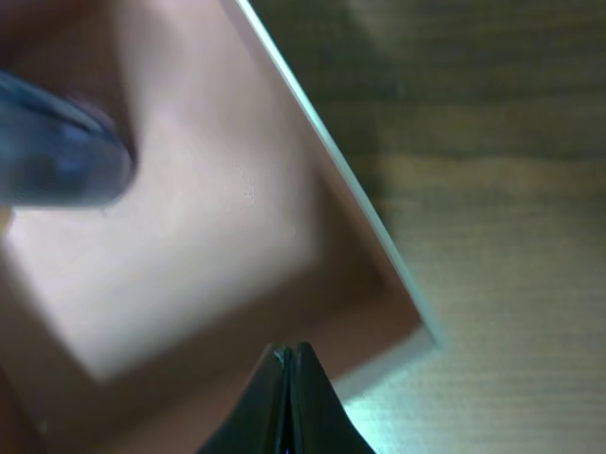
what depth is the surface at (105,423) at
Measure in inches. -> 7.8 in
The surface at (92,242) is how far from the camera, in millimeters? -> 196 mm
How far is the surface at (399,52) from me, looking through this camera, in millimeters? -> 189 mm
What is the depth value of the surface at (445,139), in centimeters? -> 19.0 cm
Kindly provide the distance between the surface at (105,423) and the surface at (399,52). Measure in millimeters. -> 228 mm
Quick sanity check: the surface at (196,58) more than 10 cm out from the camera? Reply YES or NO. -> YES
